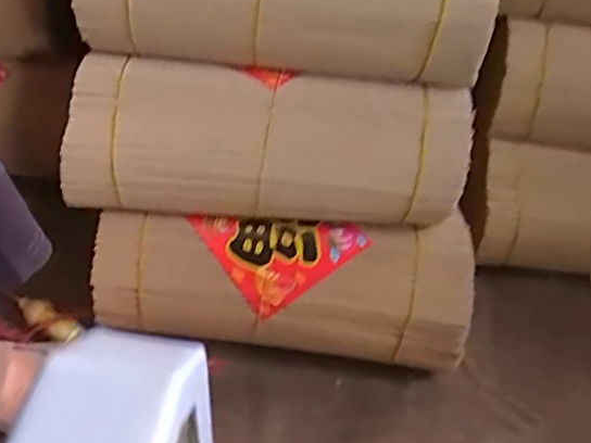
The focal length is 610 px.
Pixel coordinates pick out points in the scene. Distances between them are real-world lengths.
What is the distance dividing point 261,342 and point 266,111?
202mm

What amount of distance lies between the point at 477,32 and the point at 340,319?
252 millimetres

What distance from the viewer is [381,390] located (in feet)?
1.77

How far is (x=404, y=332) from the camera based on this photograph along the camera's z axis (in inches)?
20.05

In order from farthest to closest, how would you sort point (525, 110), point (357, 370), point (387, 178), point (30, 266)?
point (525, 110)
point (357, 370)
point (387, 178)
point (30, 266)

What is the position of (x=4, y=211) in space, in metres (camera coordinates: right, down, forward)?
(-0.165, -0.005, 0.346)

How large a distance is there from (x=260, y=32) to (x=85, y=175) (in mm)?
179

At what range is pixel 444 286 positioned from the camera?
0.50m

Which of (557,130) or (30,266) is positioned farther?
(557,130)

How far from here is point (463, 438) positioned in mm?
511

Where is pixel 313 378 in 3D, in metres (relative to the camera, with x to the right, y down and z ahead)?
(0.016, 0.143, 0.546)

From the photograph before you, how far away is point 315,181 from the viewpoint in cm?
48.8

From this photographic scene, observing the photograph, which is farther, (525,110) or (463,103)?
(525,110)

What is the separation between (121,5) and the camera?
0.49 m

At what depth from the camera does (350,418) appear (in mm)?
521

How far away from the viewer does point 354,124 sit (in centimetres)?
48.2

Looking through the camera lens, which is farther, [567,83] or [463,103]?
[567,83]

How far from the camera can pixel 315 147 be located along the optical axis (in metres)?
0.48

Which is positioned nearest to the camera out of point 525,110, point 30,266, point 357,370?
point 30,266

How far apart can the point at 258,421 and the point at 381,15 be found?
1.120 ft

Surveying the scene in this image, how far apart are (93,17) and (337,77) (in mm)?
196

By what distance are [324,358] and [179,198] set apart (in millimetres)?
199

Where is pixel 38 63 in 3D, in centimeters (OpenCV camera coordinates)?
(-27.6, -16.8, 67.1)
